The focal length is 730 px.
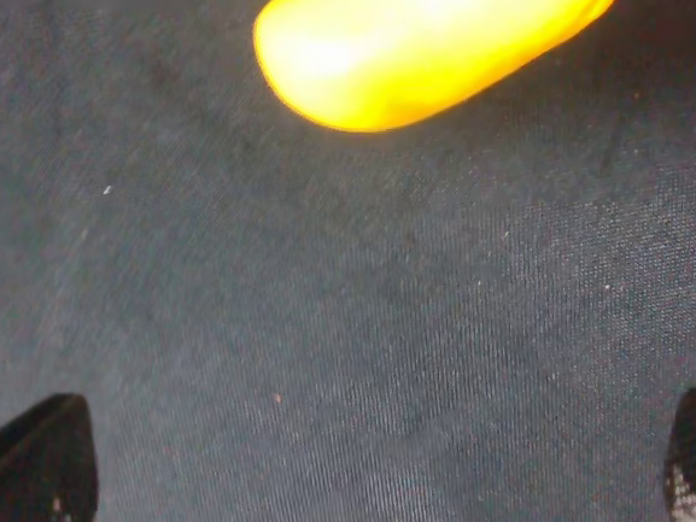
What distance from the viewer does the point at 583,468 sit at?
1.107ft

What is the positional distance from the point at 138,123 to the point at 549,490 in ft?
0.793

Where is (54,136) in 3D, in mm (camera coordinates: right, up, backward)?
(-112, 48, -283)

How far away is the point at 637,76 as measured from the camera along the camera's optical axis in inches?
10.90

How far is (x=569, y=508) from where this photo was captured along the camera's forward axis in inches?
13.58

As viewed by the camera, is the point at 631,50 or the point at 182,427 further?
the point at 182,427

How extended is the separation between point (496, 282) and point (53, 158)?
183mm

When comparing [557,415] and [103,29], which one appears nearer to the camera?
[103,29]

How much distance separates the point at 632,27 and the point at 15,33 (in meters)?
0.226

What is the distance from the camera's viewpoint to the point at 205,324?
310 millimetres

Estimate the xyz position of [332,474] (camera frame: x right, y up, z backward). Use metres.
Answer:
(-0.007, -0.097, -0.337)

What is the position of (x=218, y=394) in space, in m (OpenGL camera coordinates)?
(-0.056, -0.059, -0.322)

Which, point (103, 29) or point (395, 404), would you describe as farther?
point (395, 404)

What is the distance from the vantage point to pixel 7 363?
1.031 feet

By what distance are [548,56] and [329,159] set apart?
0.090m

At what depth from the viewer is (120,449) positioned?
33.0 cm

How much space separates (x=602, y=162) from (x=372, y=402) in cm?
13.9

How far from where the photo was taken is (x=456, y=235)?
29.8 centimetres

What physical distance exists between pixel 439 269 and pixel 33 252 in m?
0.165

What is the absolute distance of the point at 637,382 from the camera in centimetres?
32.2

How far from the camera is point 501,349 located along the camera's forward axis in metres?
0.316
